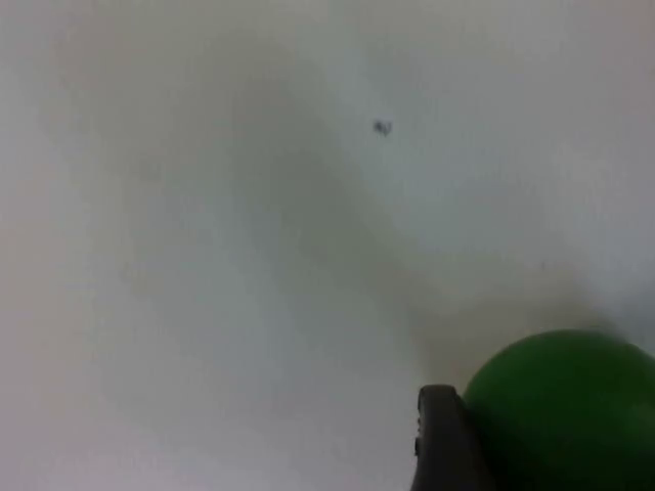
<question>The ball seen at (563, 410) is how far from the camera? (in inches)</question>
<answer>By my estimate, the ball seen at (563, 410) is 4.2 inches from the camera.</answer>
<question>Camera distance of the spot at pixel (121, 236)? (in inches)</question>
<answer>The spot at pixel (121, 236) has a depth from the camera of 5.5 inches.</answer>
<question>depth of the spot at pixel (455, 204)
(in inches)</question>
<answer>Seen from the camera, the spot at pixel (455, 204) lies at a depth of 5.5 inches.</answer>
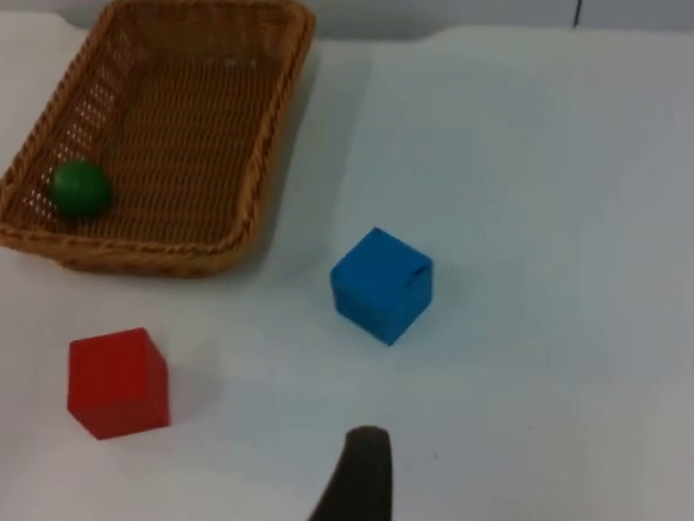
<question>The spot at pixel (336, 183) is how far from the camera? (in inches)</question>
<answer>By my estimate, the spot at pixel (336, 183) is 23.2 inches from the camera.</answer>
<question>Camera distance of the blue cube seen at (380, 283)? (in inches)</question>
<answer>The blue cube seen at (380, 283) has a depth from the camera of 18.2 inches.</answer>
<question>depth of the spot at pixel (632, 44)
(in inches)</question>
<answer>Seen from the camera, the spot at pixel (632, 44) lies at a depth of 26.3 inches.</answer>
